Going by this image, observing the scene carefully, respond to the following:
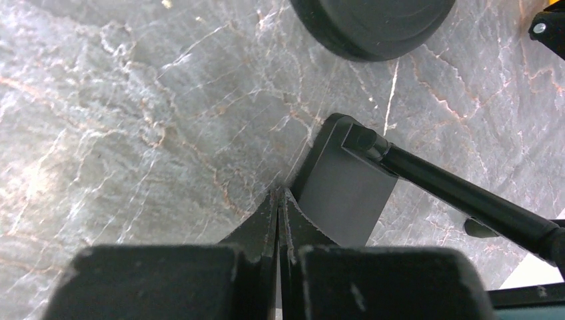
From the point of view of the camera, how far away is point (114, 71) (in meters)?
0.104

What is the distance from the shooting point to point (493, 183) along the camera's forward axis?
277 millimetres

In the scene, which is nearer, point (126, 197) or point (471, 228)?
point (126, 197)

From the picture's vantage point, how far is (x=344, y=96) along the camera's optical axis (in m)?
0.158

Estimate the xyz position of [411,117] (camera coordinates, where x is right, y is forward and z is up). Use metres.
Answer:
(0.086, 0.190, 0.029)

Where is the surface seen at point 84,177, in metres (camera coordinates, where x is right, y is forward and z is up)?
(-0.075, 0.109, -0.006)

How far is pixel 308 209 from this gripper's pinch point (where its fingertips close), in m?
0.024

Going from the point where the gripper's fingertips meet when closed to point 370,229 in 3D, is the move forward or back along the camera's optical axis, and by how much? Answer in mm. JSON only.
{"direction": "forward", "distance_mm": 50}

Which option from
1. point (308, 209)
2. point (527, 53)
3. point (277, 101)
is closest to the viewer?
point (277, 101)

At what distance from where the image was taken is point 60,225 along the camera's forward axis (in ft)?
0.362

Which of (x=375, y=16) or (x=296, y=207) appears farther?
(x=375, y=16)

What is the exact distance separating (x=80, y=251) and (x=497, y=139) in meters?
0.313

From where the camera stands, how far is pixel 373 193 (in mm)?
186

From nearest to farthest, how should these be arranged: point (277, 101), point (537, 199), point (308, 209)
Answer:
1. point (277, 101)
2. point (308, 209)
3. point (537, 199)

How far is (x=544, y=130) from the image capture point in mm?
297

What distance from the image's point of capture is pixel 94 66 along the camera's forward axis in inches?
3.96

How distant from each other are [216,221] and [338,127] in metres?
0.080

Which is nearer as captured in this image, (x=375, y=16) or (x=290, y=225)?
(x=290, y=225)

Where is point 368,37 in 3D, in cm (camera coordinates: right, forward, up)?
(4.2, 13.8, 5.9)

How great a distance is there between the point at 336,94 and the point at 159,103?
8.9 cm

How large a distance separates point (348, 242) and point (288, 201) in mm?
90

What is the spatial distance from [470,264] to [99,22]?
12.1 cm

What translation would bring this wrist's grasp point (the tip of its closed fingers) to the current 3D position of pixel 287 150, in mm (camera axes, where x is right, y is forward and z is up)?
(5, 1, 22)

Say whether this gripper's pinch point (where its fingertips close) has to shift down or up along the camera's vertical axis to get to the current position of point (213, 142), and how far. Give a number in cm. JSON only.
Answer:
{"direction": "up", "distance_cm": 2.5}

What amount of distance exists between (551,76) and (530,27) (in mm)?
96

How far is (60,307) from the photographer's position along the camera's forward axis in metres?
0.031

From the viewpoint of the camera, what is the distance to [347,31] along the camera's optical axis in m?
0.130
